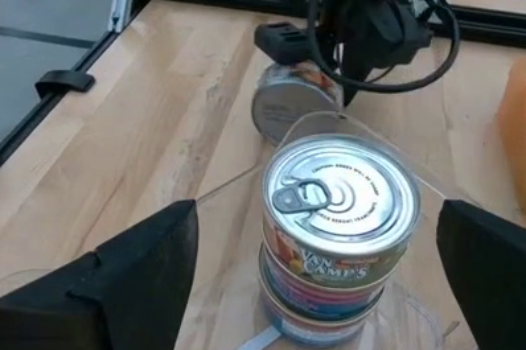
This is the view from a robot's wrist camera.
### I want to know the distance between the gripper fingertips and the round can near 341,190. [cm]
11.3

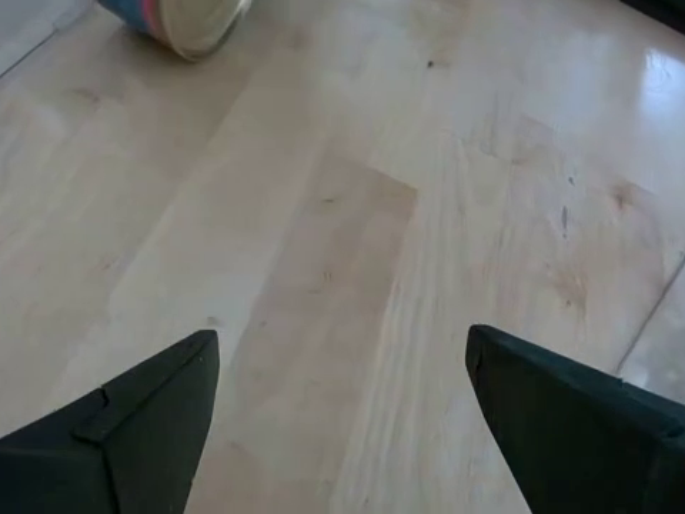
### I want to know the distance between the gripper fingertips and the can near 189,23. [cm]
16.2

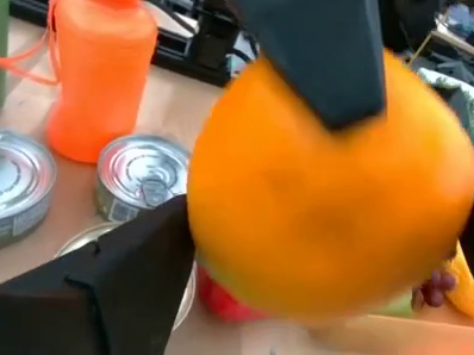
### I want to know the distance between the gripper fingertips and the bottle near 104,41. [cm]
23.3

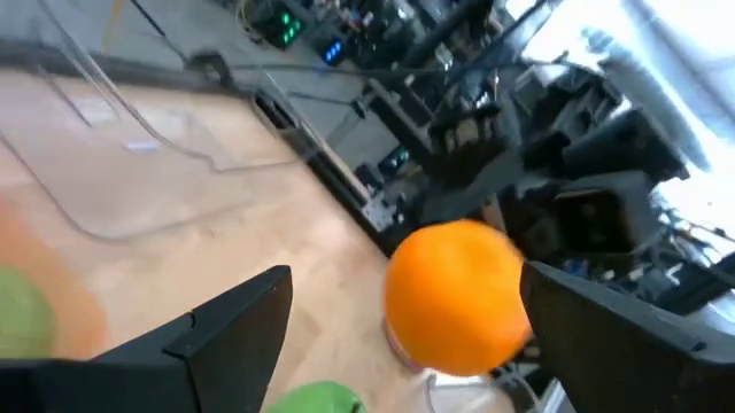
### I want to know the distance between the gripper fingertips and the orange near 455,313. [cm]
6.4

